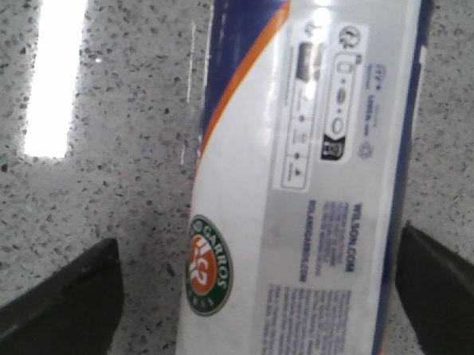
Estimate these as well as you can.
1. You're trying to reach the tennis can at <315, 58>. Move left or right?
right
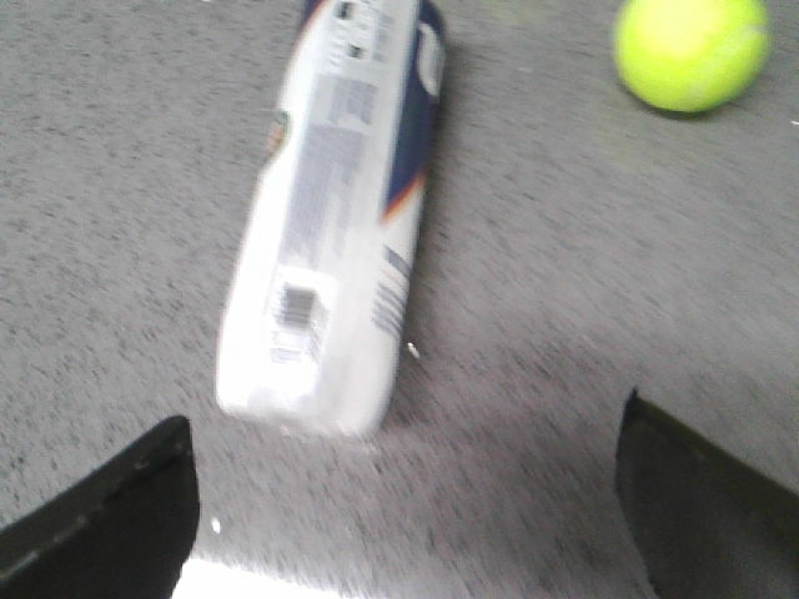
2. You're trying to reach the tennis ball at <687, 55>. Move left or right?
right
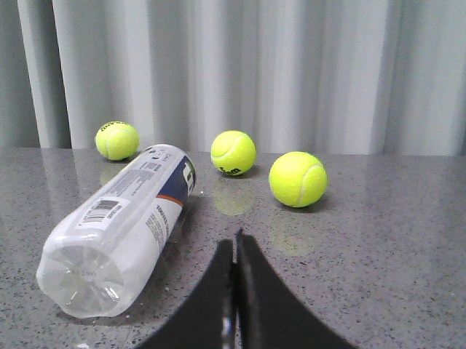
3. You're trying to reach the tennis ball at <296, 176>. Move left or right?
right
